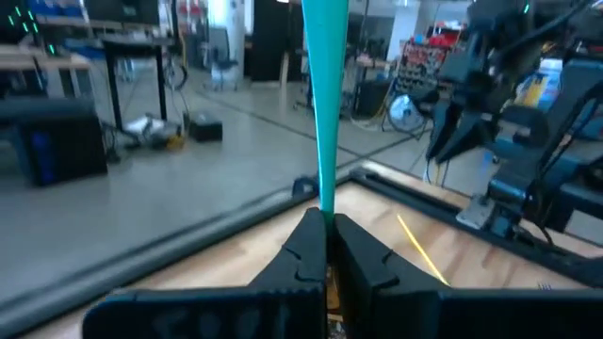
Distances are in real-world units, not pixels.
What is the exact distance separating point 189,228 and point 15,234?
0.966m

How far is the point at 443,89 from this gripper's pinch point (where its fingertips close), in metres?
0.404

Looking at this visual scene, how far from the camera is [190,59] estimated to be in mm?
5548

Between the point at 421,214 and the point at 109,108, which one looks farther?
the point at 109,108

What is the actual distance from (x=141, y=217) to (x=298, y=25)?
192.46 inches

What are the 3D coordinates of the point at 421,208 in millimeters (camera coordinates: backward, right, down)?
(-727, 281, 87)

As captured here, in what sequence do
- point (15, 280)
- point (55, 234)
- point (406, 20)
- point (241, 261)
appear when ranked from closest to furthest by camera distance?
point (241, 261) → point (15, 280) → point (55, 234) → point (406, 20)

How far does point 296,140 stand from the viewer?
12.083 ft

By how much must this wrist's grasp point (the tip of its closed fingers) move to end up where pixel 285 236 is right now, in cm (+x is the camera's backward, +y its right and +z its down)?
(-48.3, -4.5, 10.6)

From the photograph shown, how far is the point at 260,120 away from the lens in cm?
431.2

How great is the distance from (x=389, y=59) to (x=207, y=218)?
13.328 feet

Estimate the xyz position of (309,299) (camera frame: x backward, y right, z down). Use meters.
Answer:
(-0.036, 0.001, 0.015)

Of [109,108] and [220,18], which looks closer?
[109,108]

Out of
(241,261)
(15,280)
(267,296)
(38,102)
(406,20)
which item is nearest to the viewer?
(267,296)

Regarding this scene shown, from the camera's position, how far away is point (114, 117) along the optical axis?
3047 mm

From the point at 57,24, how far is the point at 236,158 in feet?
6.317

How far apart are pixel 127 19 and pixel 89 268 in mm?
2304

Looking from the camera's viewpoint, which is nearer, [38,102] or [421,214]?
[421,214]

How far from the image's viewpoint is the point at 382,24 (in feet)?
15.758

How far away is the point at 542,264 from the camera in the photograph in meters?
0.583

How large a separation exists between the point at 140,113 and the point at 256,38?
2.866 meters

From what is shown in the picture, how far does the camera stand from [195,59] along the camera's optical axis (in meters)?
5.572

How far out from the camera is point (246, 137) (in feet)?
11.954

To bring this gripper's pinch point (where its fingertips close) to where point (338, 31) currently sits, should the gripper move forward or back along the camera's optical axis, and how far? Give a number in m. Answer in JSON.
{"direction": "back", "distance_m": 0.025}

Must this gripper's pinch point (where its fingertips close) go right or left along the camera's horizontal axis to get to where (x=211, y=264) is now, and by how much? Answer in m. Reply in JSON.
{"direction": "left", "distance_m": 0.163}

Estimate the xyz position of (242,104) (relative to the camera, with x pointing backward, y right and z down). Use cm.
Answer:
(-495.5, -99.8, -109.2)

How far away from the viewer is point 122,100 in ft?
11.693
